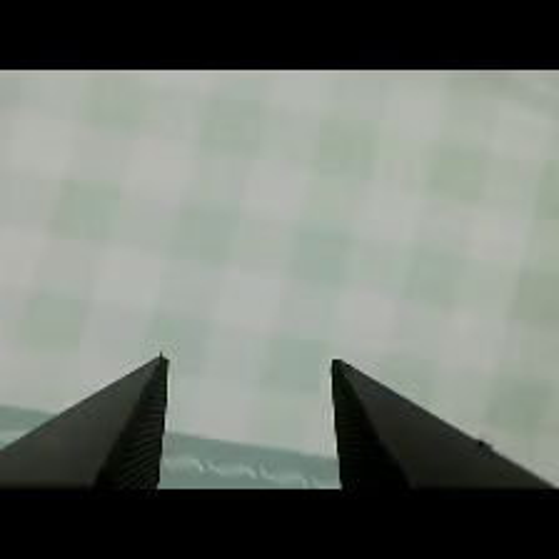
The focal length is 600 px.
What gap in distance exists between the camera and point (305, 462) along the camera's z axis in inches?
15.50

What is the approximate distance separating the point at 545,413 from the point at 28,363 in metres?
0.345

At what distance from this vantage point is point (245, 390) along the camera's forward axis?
39.4 centimetres

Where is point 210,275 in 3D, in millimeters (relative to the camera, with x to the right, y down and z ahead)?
(-33, -9, 398)

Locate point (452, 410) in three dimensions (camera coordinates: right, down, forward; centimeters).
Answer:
(12.9, 8.1, 40.1)

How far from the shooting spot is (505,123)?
41.3 centimetres

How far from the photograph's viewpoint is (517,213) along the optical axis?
411 millimetres

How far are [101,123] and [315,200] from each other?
0.152 m

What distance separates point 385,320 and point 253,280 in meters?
0.092

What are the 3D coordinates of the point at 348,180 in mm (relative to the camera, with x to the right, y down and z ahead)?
(59, -73, 406)

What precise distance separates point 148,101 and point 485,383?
11.61 inches

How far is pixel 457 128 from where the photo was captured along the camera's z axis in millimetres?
411

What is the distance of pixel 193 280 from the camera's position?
397 millimetres

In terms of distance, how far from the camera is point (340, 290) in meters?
0.401

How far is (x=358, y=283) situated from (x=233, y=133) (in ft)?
0.429

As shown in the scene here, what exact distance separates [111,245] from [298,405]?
0.532 ft

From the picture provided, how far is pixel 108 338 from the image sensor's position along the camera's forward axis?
1.283 feet

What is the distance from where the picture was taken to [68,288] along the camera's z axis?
0.392 m
